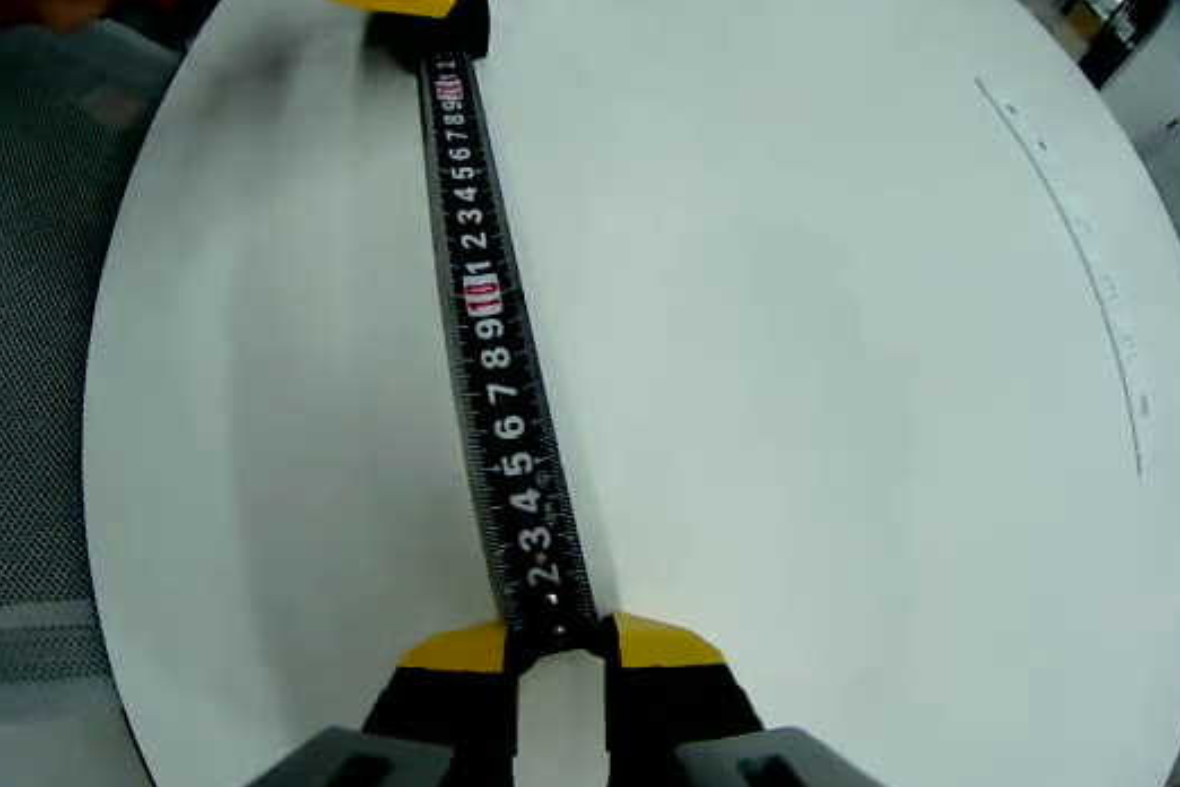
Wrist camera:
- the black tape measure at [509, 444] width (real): 2 cm
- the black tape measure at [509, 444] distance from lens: 12 cm
